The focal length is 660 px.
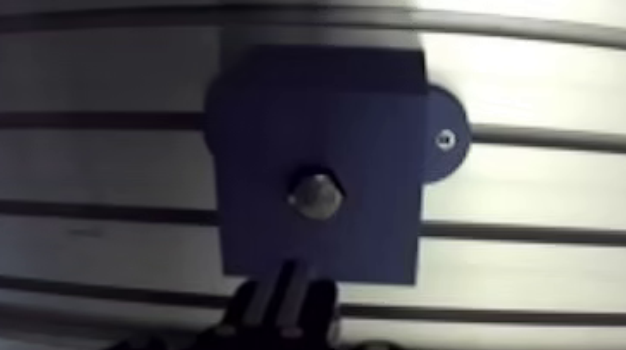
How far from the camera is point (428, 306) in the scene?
0.332 meters

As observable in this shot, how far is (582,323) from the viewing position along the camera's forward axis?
325 mm

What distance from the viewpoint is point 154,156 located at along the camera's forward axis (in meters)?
0.315

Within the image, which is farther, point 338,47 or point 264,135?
point 338,47

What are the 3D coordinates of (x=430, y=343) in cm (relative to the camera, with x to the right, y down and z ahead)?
(6.1, 9.0, 33.9)

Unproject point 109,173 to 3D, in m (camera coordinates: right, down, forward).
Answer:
(-0.103, -0.002, 0.322)

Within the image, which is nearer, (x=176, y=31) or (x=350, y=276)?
(x=350, y=276)

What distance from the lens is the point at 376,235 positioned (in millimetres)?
237

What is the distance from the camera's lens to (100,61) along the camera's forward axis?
298 mm

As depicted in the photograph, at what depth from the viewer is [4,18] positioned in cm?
30.1

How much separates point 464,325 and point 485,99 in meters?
0.123

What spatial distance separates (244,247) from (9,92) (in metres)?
0.162

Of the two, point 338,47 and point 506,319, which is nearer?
point 338,47

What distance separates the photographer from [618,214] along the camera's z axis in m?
0.296

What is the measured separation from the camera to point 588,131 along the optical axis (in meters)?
0.288

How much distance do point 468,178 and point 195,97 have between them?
13.1 cm

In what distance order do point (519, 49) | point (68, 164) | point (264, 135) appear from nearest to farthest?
point (264, 135), point (519, 49), point (68, 164)

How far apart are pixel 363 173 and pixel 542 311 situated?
0.161m

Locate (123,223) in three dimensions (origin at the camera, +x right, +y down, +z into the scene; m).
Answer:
(-0.099, 0.024, 0.333)

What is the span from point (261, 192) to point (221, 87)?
0.040 m

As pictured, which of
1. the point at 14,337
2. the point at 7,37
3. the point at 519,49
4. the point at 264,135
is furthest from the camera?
the point at 14,337

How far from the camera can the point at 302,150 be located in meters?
0.228

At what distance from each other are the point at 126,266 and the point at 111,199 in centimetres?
4.0
